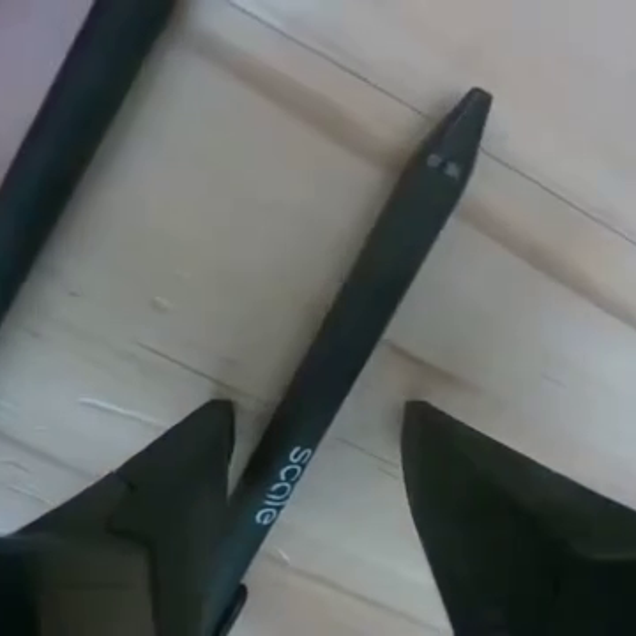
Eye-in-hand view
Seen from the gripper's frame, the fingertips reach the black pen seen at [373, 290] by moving 5mm to the right, 31mm up and 18mm back.
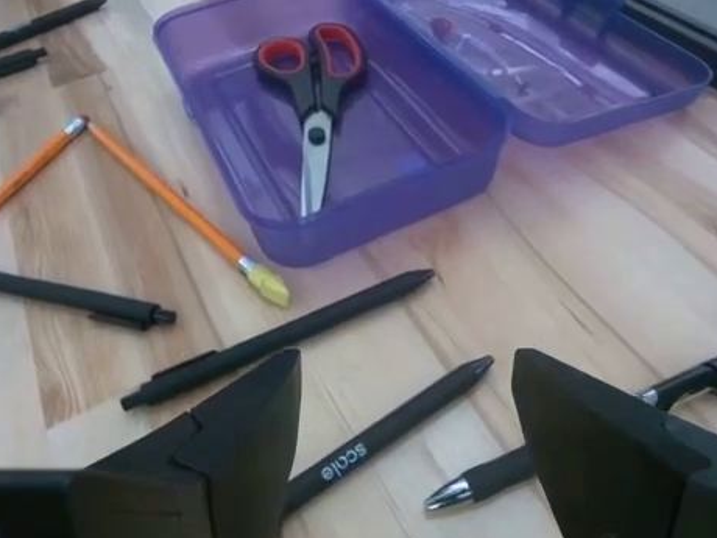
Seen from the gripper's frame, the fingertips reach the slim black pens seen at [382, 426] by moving 3mm to the left, 64mm down and 66mm forward.
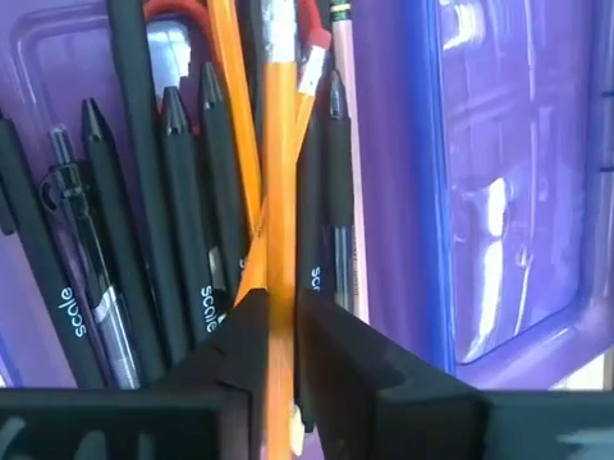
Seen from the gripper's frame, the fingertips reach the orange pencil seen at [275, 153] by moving 3mm to the left, 38mm up and 6mm forward.
